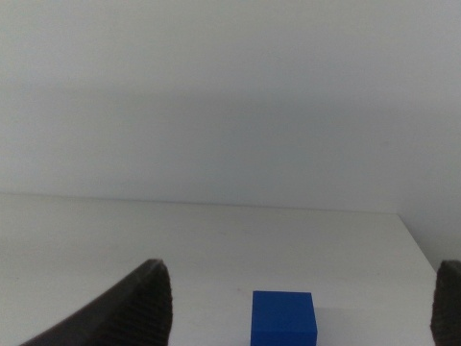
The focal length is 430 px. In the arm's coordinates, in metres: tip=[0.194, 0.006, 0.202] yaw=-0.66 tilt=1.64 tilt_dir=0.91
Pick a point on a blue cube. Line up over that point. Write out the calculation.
Blue cube: pixel (282, 317)
Spot straight below the gripper: below the image
Offset right in the image ≈ 0.005 m
Offset up in the image ≈ 0.189 m
Image right, in the arm's axes = (cos(yaw), sin(yaw)) = (cos(-0.66), sin(-0.66)) = (0.790, -0.613)
Image up, in the arm's axes = (-sin(yaw), cos(yaw)) = (0.613, 0.790)
Move = offset right * image right + offset up * image up = 0.005 * (0.790, -0.613) + 0.189 * (0.613, 0.790) = (0.120, 0.146) m
New position = tip + move = (0.194, 0.006) + (0.120, 0.146) = (0.314, 0.152) m
Length of the move = sqrt(0.120^2 + 0.146^2) = 0.189 m
Lined up before the move (within 0.02 m)? 0.189 >= 0.02, so no
